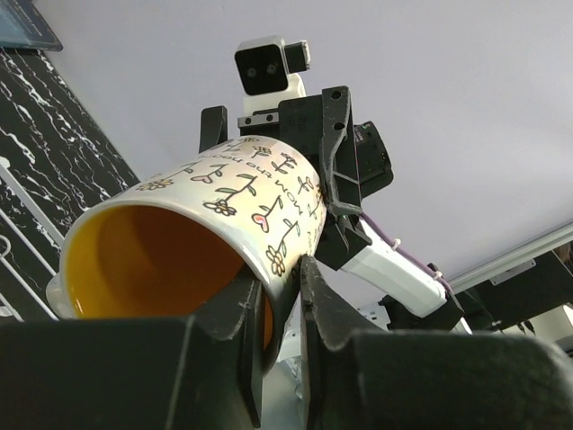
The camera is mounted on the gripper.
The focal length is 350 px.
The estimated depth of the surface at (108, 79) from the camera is 75.3 cm.
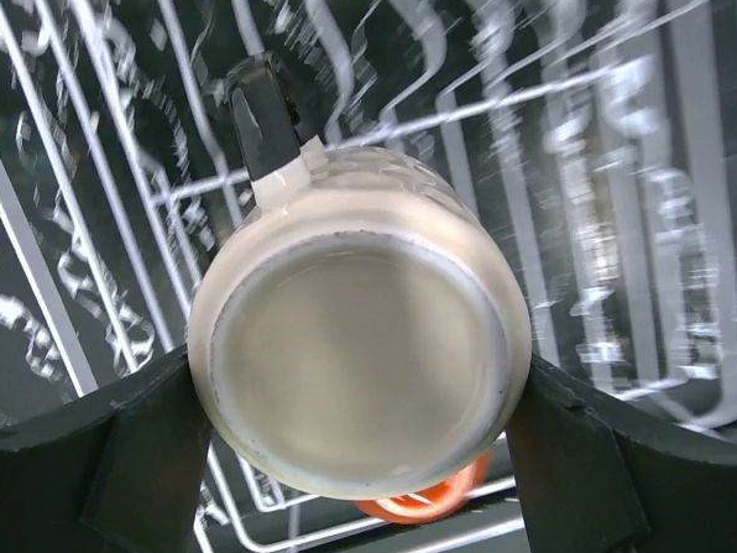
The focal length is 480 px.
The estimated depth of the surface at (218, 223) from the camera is 27.8 cm.
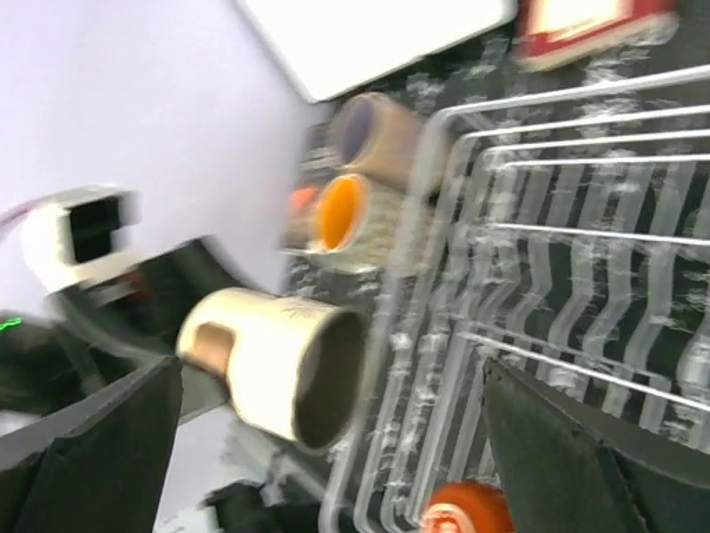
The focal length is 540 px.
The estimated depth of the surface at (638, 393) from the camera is 40.8 cm.
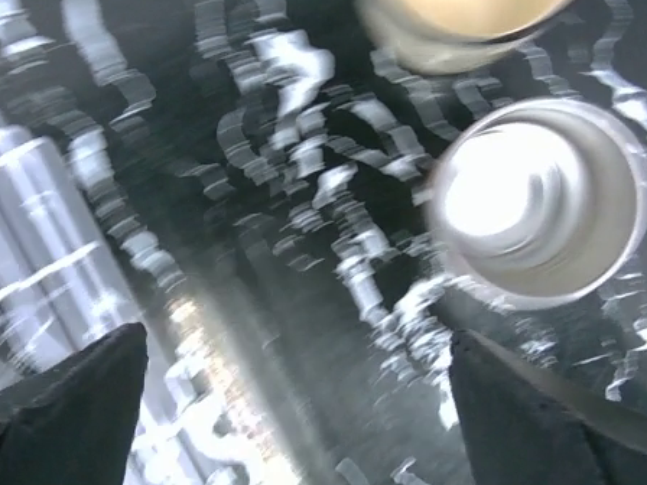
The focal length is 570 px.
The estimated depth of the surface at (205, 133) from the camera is 30.7 cm.
